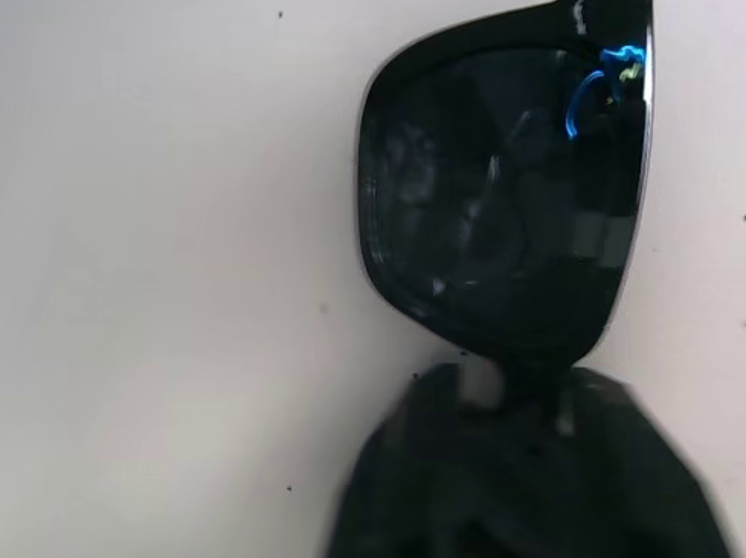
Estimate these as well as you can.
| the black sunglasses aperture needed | 52 millimetres |
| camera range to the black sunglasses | 110 millimetres |
